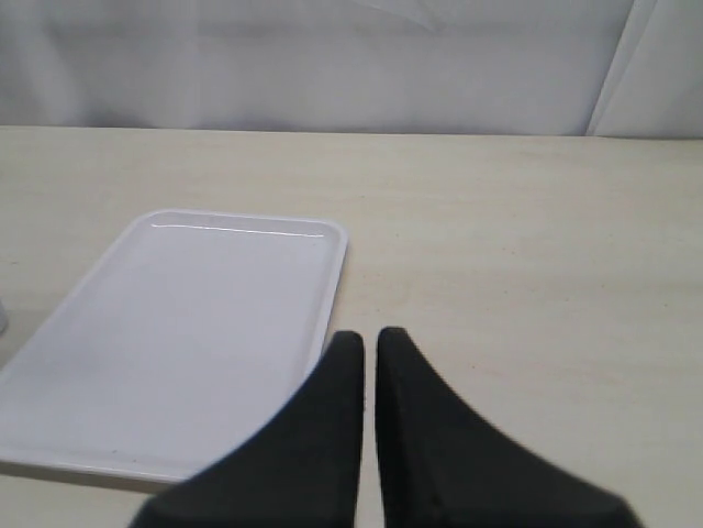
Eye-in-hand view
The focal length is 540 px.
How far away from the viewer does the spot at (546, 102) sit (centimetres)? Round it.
Maybe 69 cm.
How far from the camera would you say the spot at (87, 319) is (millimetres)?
It's roughly 409 mm from the lens.
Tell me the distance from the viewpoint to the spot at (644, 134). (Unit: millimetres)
Looks like 688 mm.
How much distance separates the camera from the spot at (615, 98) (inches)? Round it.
Maybe 26 in.
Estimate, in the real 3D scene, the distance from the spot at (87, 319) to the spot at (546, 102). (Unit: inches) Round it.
Best guess: 23 in.
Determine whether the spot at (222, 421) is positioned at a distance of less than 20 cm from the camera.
no
